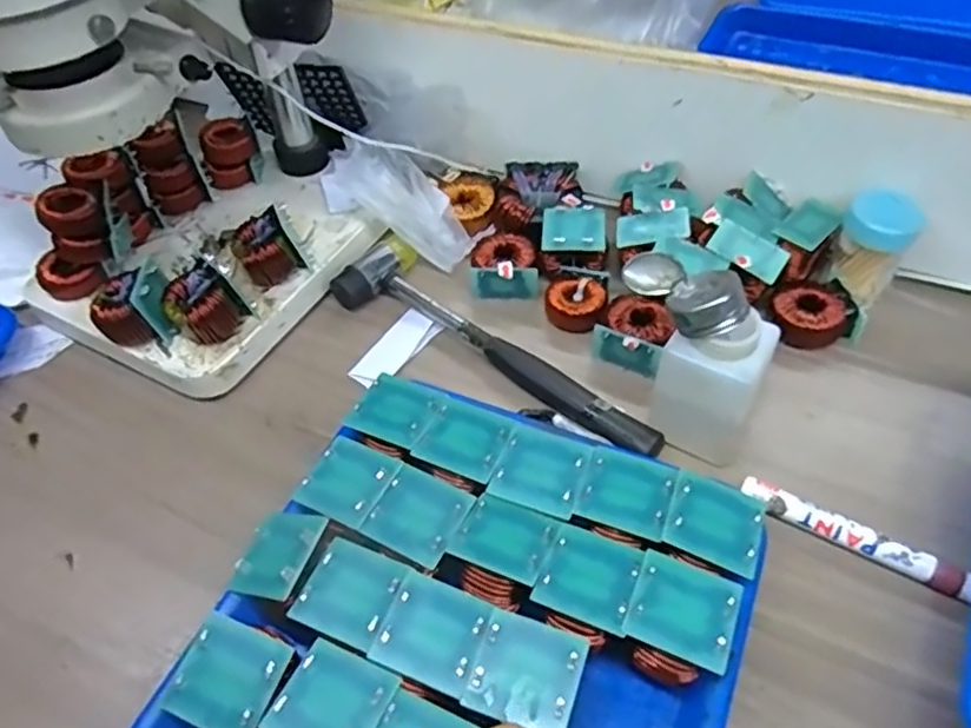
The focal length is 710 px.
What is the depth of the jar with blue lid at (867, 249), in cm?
48.8
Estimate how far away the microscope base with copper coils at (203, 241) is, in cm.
53.3
